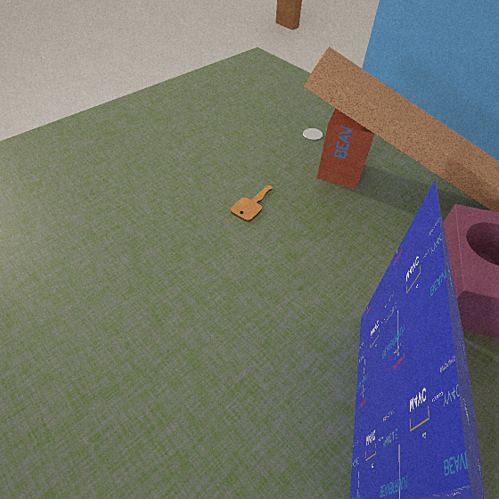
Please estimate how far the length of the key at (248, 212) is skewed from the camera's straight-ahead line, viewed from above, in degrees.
35 deg
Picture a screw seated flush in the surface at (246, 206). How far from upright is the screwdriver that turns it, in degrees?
0 deg
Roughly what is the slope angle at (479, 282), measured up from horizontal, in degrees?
0 deg
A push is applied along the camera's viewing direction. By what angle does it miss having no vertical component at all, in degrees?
51 deg
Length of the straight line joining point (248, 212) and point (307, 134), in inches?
5.8 in
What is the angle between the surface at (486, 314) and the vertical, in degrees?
0 deg
